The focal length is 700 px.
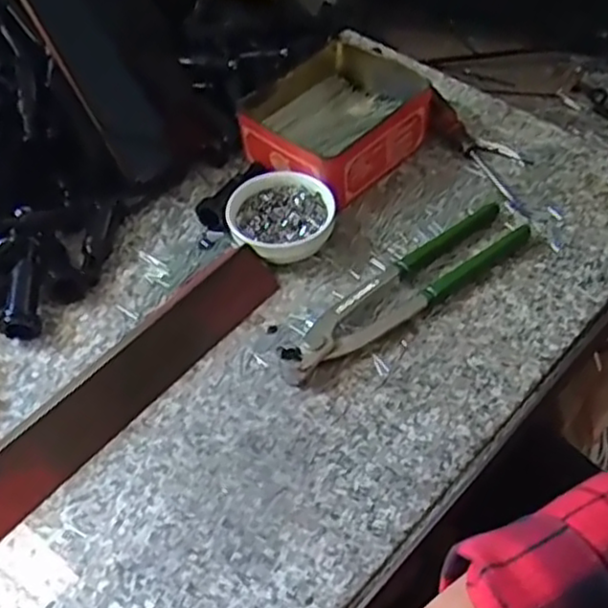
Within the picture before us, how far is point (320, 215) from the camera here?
490mm

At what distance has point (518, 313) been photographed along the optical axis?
0.447 m

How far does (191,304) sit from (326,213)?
0.376 feet

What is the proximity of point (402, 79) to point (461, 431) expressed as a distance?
11.78 inches

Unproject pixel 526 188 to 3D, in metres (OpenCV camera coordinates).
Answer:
(0.167, -0.087, 0.521)

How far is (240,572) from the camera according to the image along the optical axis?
1.153 feet

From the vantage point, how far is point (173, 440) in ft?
1.331

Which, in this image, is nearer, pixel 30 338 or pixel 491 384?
pixel 491 384

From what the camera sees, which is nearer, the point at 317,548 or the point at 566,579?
the point at 566,579

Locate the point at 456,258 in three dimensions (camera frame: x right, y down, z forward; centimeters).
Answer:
(10.7, -3.2, 48.4)

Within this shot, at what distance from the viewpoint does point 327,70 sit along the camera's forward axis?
609mm

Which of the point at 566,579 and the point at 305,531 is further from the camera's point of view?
the point at 305,531

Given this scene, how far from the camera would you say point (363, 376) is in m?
0.424

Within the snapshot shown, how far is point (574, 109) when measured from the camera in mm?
619

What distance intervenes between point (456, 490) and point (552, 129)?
0.332 m

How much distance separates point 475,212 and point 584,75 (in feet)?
0.807

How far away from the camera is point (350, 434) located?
1.310 feet

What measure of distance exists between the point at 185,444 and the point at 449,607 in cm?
18.7

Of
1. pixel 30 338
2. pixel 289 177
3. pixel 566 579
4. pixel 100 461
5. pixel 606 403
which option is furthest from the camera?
pixel 606 403

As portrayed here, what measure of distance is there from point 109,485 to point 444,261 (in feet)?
0.852

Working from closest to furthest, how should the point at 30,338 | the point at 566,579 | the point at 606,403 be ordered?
the point at 566,579 < the point at 30,338 < the point at 606,403

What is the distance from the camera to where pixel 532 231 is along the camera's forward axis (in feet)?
1.617

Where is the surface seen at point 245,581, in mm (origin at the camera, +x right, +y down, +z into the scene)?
(-30, 141, 348)
